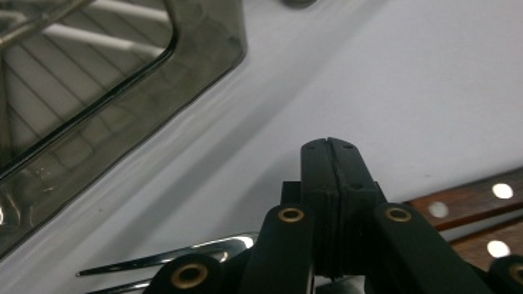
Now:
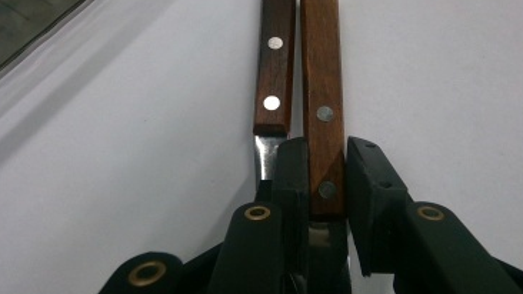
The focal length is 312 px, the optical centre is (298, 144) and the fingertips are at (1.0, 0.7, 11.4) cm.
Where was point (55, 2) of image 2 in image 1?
[202, 72]
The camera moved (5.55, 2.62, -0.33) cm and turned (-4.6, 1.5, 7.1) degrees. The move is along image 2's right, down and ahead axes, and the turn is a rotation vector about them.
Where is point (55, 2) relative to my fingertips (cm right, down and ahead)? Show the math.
In image 1: (202, 72)
Lens distortion: small
Corrected for the turn = (202, 72) rotated by (4.6, -1.5, -7.1) degrees = (181, 58)
Parallax in x = 181 - 55 = 126 px
Pixels from centre = 181 - 298 = -117 px
Depth = (focal length * move right - pixels from centre * move ahead) / parallax = (312 * 5.55 - (-117) * (-0.33)) / 126 = (1731.6 - 38.61) / 126 = 1692.99 / 126 = 13.4 cm
Right of the camera ≈ -10.6 cm
Down from the camera ≈ -6.2 cm
Offset = (right, down, depth) - fingertips = (-10.6, -6.2, 13.4) - (1.0, 0.7, 11.4) = (-11.6, -6.9, 2.0) cm
Between the fingers? no
